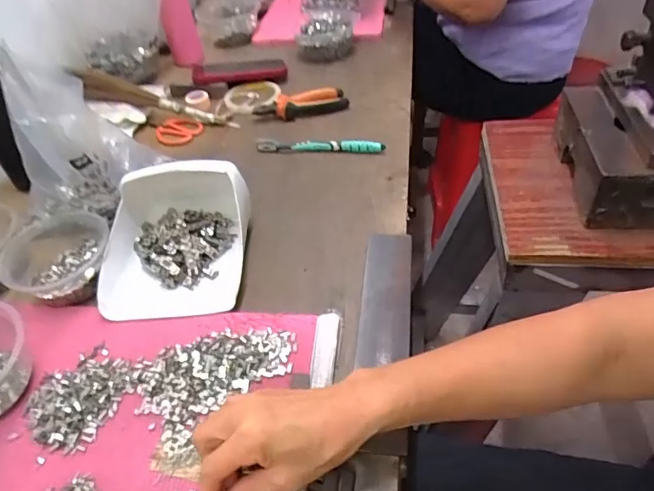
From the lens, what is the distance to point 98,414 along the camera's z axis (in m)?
0.418

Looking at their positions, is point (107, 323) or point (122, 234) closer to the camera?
point (107, 323)

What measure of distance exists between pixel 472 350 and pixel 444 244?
0.604m

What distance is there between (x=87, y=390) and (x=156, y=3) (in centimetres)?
72.5

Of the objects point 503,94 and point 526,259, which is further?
point 503,94

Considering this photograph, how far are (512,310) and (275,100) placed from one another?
47.8cm

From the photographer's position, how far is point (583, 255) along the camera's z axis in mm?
555

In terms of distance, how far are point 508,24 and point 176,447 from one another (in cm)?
101.8

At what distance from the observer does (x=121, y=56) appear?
2.762 feet

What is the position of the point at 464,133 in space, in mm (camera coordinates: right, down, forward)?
(343, -279, 1200)

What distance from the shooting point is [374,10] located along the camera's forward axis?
3.496 ft

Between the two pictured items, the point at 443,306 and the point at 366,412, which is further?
the point at 443,306

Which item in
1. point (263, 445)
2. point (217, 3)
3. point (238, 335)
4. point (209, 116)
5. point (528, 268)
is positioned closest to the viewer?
point (263, 445)

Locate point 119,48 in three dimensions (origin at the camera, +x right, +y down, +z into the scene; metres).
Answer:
(-0.376, -0.356, 0.869)

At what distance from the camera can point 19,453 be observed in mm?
404

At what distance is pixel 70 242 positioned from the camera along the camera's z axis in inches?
24.50

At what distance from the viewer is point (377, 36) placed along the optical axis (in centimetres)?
98.1

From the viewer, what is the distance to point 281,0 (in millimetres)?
1168

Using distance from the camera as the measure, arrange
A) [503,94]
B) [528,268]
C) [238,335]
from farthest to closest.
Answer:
[503,94] > [528,268] > [238,335]

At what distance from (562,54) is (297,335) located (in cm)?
96.4

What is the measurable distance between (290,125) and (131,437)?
513 mm

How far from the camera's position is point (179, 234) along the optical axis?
0.548 metres

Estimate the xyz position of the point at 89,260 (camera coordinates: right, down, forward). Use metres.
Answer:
(-0.270, 0.017, 0.547)
